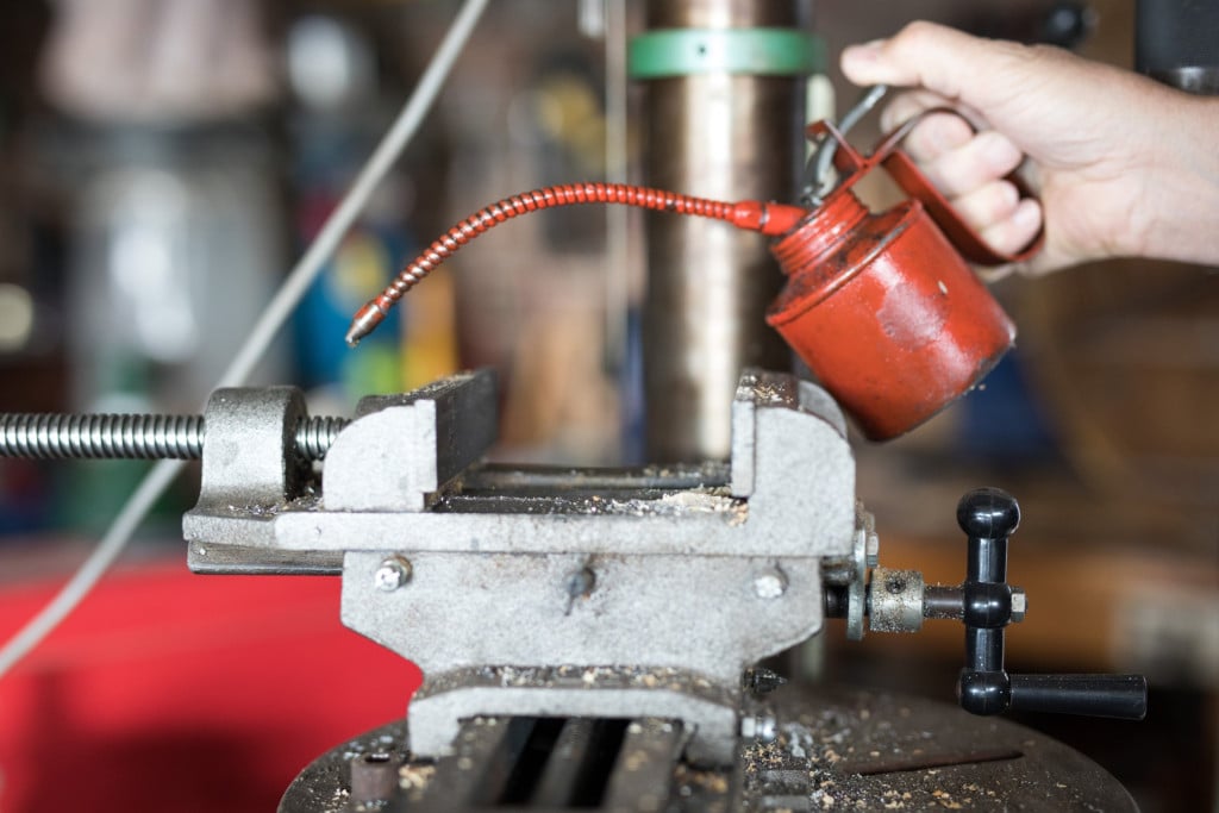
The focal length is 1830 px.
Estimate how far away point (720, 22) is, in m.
0.852
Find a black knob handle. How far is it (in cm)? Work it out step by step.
Position in the image: (996, 614)
Edges: (957, 505), (1064, 712)
Size in pixels = √((1064 - 957)² + (712 - 505)²) = 233 px
True size ≈ 9.1 cm
Distance = focal length · true size / size in pixels = 1830 · 9.1 / 233 = 71.5 cm
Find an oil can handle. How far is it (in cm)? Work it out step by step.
Position in the image: (924, 188)
Edges: (817, 122), (1031, 256)
Size in pixels = √((1031 - 817)² + (256 - 122)²) = 252 px
True size ≈ 11.8 cm
Distance = focal length · true size / size in pixels = 1830 · 11.8 / 252 = 85.7 cm
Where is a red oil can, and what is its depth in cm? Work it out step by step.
Position in the image: (889, 298)
Edges: (825, 122), (923, 419)
Size in pixels = √((923 - 825)² + (419 - 122)²) = 313 px
True size ≈ 13.2 cm
Distance = focal length · true size / size in pixels = 1830 · 13.2 / 313 = 77.2 cm
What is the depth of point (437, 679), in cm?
69.1
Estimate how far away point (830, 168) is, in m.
0.816
